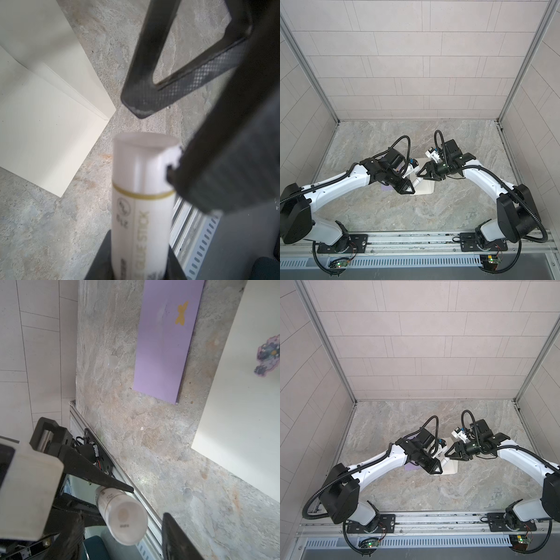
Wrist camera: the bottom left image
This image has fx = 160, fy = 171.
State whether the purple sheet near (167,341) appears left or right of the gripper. Hmm, right.
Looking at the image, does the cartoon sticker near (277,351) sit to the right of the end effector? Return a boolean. True
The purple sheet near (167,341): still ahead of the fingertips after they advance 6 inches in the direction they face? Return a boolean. True
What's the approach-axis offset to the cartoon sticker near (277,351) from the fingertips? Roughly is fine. 4 inches from the fingertips.
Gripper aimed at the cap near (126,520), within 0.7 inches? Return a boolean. True
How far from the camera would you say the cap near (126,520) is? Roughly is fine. The camera is 4 inches from the cap near (126,520).
